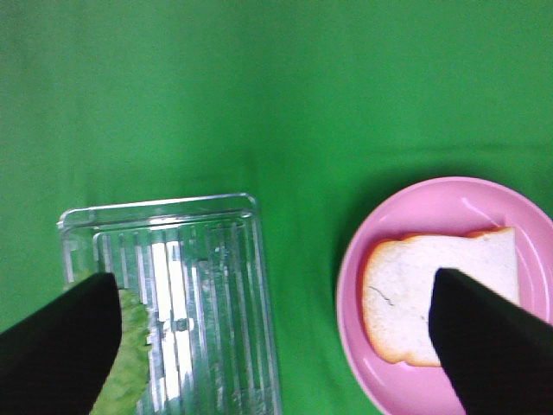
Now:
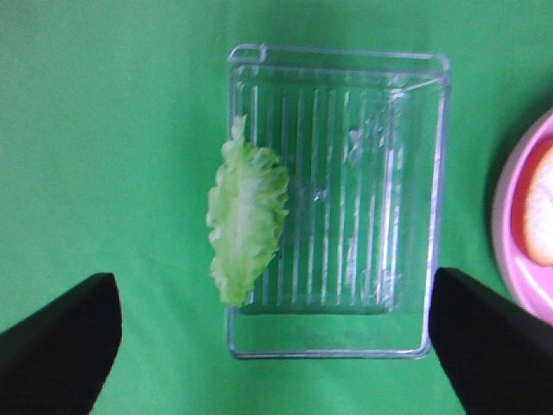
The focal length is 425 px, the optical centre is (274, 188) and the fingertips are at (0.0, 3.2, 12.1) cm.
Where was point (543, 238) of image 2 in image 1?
[385, 337]
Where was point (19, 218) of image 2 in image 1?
out of view
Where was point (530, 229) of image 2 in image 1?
[371, 330]
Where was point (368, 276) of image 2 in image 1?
[239, 398]
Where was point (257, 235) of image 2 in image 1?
[120, 376]
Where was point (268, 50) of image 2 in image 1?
[95, 210]
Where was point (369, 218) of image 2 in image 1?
[230, 339]
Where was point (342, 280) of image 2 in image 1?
[214, 407]
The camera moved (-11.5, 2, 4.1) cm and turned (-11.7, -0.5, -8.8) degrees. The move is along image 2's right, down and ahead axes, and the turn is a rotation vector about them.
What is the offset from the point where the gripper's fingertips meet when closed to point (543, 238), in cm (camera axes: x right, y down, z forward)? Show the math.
Same point in image 1: (385, 337)
Lens distortion: small
Without the rotation = (385, 337) rotated by (11.7, 0.5, 8.8) degrees = (367, 260)
Parallax in x = 367 - 543 = -176 px
Pixels from centre = 367 - 274 = 93 px
Depth = (focal length * move right - pixels from centre * move ahead) / parallax = (425 * (-11.5) - 93 * 4.1) / (-176) = (-4887.5 - 381.3) / (-176) = -5268.8 / (-176) = 29.9 cm
Right of the camera ~ 18.7 cm
Down from the camera ~ 3.4 cm
From the fingertips = (right, down, depth) - fingertips = (18.7, 3.4, 29.9) - (0.0, 3.2, 12.1) = (18.7, 0.2, 17.8) cm
Between the fingers? no
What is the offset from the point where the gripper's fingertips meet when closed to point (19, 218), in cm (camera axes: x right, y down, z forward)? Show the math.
Same point in image 1: out of view, so can't triangulate
Depth by eye ~ 29.3 cm
Right of the camera ~ -17.4 cm
Down from the camera ~ 2.0 cm
From the fingertips = (right, down, depth) - fingertips = (-17.4, 2.0, 29.3) - (0.0, 3.2, 12.1) = (-17.4, -1.2, 17.2) cm
Between the fingers? no
